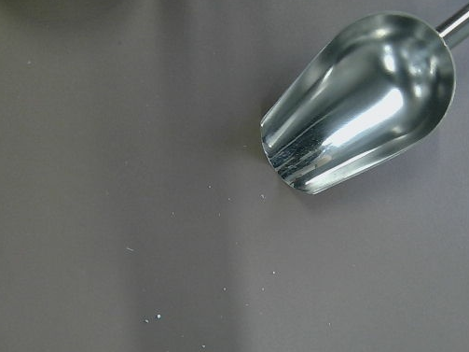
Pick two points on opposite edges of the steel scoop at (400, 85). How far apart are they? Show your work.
Real span ≈ 9.5 cm
Opposite edges: (344, 30), (438, 123)
Span in pixels = sqrt((438 - 344)^2 + (123 - 30)^2) = 132 px
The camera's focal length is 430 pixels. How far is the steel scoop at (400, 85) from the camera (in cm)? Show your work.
Depth = focal length * real span / span in pixels = 430 * 9.5 / 132 = 30.9 cm
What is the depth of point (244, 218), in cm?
35.2
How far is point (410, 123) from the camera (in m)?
0.32
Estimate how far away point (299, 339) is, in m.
0.35
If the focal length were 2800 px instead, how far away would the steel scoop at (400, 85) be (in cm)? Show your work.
Depth = focal length * real span / span in pixels = 2800 * 9.5 / 132 = 201.5 cm
